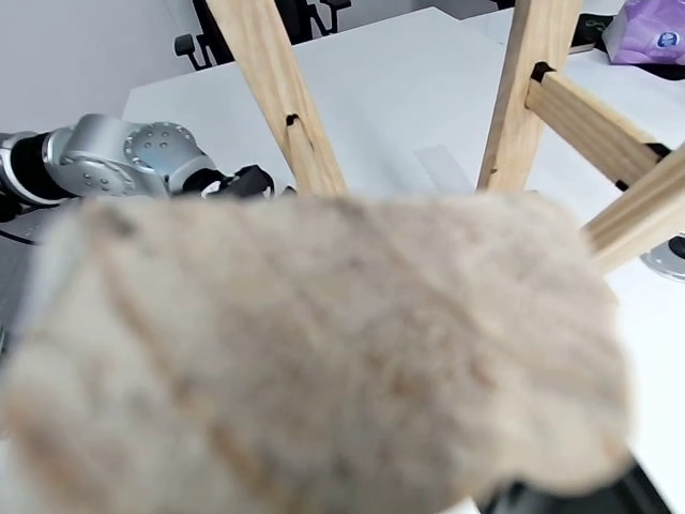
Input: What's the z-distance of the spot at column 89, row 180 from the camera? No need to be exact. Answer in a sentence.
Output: I'd say 27 cm.
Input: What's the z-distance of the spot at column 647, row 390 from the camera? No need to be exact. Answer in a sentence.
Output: I'd say 22 cm.
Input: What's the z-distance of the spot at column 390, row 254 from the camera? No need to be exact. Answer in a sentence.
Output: I'd say 8 cm.
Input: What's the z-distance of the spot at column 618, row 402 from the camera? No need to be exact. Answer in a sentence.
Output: I'd say 6 cm.
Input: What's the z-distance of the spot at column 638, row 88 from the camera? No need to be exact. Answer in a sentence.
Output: I'd say 44 cm.
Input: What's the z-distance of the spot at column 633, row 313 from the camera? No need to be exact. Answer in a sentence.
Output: I'd say 25 cm.
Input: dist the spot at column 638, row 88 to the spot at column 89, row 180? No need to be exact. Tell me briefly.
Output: About 66 cm, straight-line.
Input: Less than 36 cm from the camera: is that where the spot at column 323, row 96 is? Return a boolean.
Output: false
